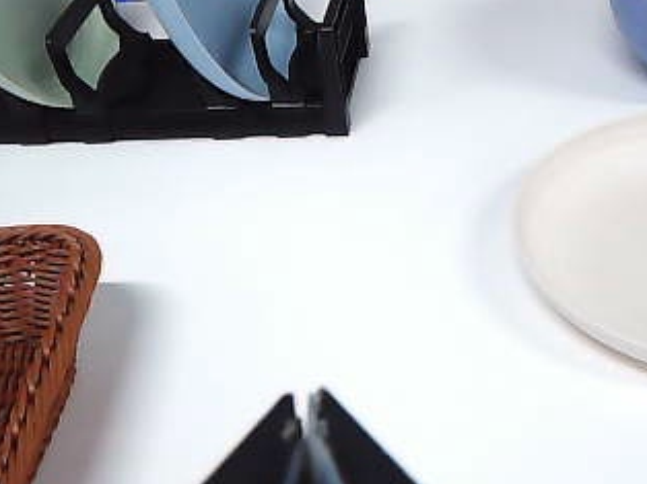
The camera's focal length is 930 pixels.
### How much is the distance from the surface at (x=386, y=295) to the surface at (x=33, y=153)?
29.3 centimetres.

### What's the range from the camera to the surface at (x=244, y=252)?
53.2 centimetres.

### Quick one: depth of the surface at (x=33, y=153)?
64.1 centimetres.

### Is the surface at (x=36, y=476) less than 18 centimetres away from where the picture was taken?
No.

